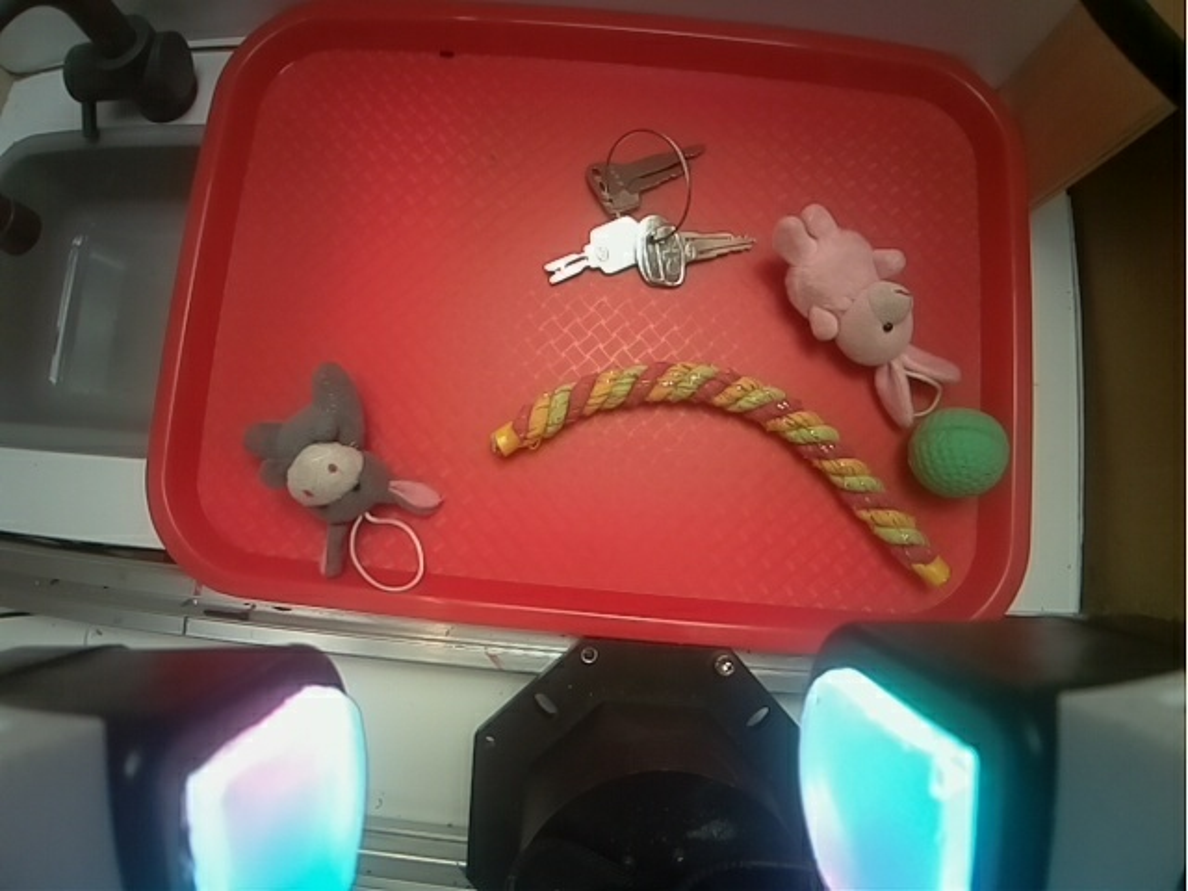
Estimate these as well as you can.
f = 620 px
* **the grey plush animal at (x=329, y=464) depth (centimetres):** 26
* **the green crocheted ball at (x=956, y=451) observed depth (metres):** 0.26
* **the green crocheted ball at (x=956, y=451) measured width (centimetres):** 4
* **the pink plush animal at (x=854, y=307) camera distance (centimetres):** 27
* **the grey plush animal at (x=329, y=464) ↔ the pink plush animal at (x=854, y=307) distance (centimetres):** 24
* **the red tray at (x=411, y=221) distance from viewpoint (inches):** 12
